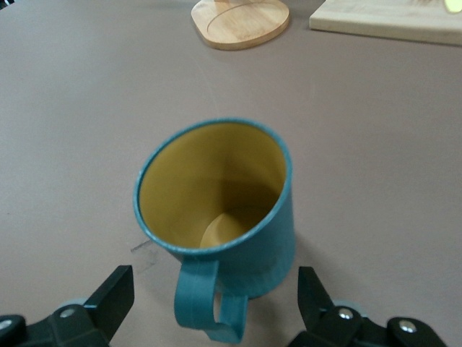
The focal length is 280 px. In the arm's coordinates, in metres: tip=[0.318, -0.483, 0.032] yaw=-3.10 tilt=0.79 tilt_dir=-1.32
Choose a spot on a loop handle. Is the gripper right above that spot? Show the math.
Loop handle: at (209, 306)
Where the gripper would land: (215, 282)
Offset right in the picture ≈ 0.008 m (measured parallel to the ground, though from here the point appears left of the landing spot)
Offset up in the picture ≈ -0.023 m
Picture right, in the arm's axes = (cos(yaw), sin(yaw)) = (cos(-3.10), sin(-3.10)) = (-0.999, -0.042)
Picture up, in the arm's axes = (-sin(yaw), cos(yaw)) = (0.042, -0.999)
Move = offset right · picture right + offset up · picture up = 0.008 · (-0.999, -0.042) + (-0.023) · (0.042, -0.999) = (-0.009, 0.023) m
New position = tip + move = (0.318, -0.483) + (-0.009, 0.023) = (0.309, -0.460) m
Distance to move = √((-0.009)² + 0.023²) = 0.025 m
Lined up (within 0.02 m)? 0.025 ≥ 0.02, so no
